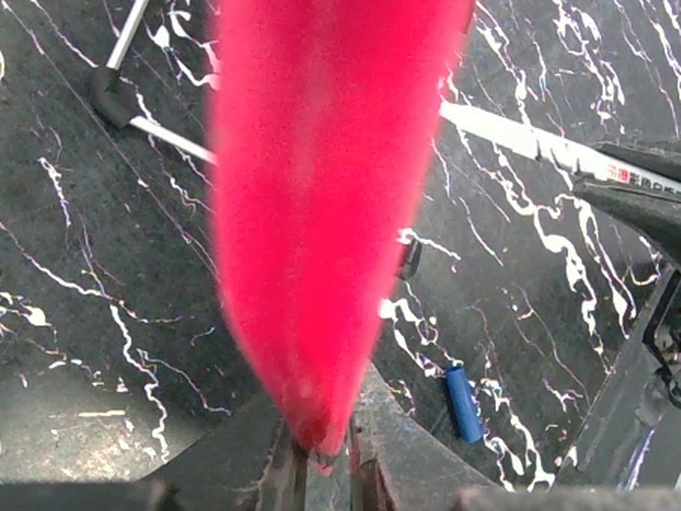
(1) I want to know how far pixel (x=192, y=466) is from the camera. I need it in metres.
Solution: 0.082 metres
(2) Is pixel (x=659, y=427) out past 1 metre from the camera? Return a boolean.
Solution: False
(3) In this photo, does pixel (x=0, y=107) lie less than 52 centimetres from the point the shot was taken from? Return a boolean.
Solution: True
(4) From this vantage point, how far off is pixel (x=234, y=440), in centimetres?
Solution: 9.1 centimetres
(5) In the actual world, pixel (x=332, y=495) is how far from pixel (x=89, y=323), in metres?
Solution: 0.141 metres
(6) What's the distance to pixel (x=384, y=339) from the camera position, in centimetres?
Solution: 33.9 centimetres
